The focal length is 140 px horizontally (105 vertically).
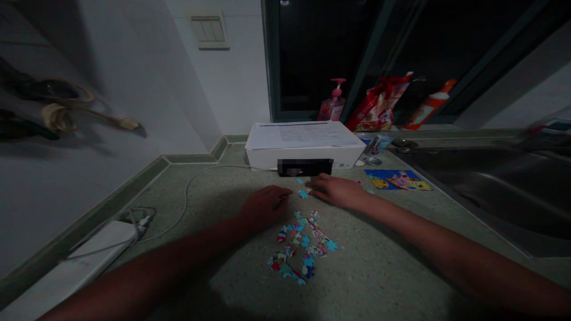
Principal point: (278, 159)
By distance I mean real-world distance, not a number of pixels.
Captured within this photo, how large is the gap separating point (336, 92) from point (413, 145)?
1.346ft

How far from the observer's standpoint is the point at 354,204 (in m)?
0.283

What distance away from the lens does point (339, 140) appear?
0.408 m

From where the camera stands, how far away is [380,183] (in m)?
0.410

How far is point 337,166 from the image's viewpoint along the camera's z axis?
1.506ft

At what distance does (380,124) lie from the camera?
0.548 meters

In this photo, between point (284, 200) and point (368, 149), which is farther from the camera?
point (368, 149)

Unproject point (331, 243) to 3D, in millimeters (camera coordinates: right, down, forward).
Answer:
(107, 224, 279)

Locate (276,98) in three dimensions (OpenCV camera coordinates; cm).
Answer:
(-0.6, -36.1, 61.8)

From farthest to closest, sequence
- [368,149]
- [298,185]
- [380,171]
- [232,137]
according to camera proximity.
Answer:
[232,137] → [368,149] → [380,171] → [298,185]

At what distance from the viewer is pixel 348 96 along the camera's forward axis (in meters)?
0.604

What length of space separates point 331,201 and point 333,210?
4.6cm

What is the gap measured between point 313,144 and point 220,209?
1.117ft

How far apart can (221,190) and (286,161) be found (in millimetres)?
226

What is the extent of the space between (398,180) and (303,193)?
0.992ft

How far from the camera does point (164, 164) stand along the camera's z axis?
507mm

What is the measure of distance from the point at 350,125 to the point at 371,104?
13.8 cm

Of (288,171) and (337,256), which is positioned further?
(288,171)

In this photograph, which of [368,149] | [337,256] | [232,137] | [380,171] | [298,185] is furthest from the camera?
[232,137]

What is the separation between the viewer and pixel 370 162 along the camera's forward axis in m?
0.491

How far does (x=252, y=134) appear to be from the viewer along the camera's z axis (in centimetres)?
46.2

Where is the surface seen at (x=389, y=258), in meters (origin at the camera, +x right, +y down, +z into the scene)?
(0.210, 0.243, 0.258)
